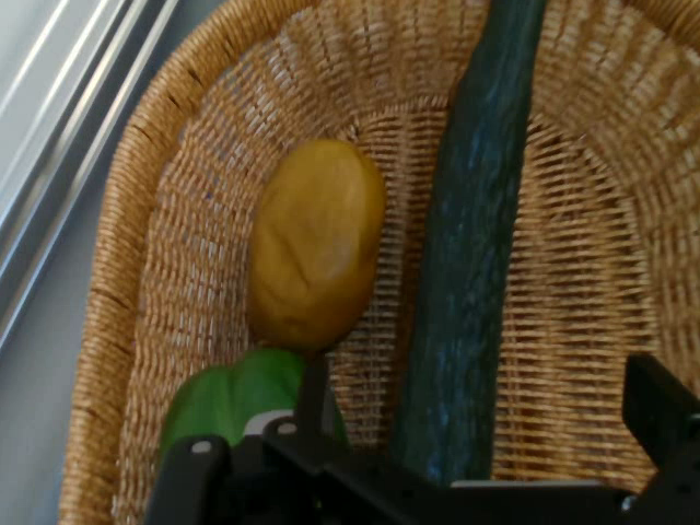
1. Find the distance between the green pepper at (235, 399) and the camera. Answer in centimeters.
I'd estimate 23.4 cm.
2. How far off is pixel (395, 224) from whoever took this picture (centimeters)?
It's about 31.3 cm away.
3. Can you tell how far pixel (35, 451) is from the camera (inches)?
The camera is 15.5 in from pixel (35, 451).
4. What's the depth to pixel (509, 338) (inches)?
It's about 11.1 in away.
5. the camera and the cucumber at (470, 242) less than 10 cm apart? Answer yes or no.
No
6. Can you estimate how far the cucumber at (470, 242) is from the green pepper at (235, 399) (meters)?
approx 0.102 m
